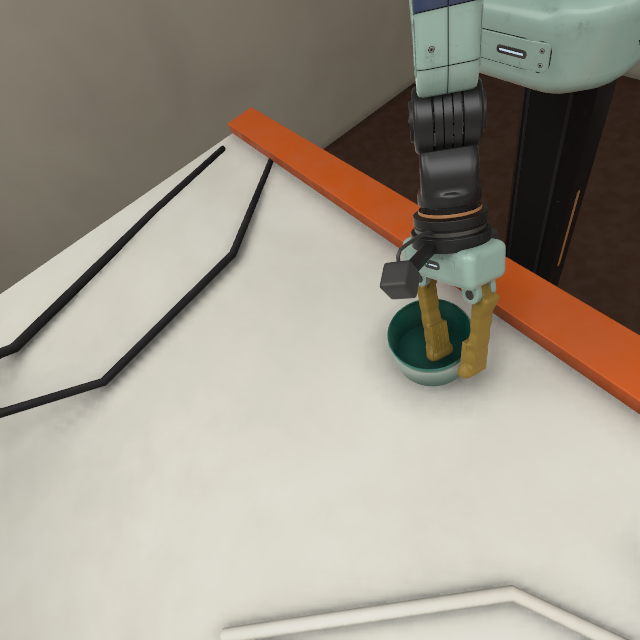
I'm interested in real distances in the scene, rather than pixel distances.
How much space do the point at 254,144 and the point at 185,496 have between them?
60.8cm

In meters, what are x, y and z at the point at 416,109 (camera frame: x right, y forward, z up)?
(0.073, 0.332, 0.160)

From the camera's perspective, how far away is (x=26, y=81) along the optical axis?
1300 millimetres

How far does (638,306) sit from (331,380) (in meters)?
1.203

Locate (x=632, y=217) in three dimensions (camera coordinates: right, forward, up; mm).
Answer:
(1035, 1447, 340)

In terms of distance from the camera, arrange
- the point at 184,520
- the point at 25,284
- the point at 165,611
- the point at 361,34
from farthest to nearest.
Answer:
the point at 361,34 → the point at 25,284 → the point at 184,520 → the point at 165,611

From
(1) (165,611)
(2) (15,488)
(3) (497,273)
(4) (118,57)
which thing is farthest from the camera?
(4) (118,57)

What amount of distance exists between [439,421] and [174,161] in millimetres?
1603

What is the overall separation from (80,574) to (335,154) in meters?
1.932

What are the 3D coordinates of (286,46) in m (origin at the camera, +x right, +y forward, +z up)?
(-0.131, 1.705, 1.068)

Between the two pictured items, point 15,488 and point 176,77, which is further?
point 176,77

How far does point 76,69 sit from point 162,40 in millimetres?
292

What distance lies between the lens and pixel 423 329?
0.515 meters

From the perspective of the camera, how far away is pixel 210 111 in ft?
5.498

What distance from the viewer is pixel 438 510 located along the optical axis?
0.410 metres

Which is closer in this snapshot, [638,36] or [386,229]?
[638,36]

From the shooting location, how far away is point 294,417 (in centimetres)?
50.0

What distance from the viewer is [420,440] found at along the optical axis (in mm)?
449

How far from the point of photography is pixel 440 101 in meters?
0.328

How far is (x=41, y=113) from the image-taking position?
1.367 metres

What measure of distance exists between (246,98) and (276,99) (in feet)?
0.461

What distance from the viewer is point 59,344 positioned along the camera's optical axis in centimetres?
67.1
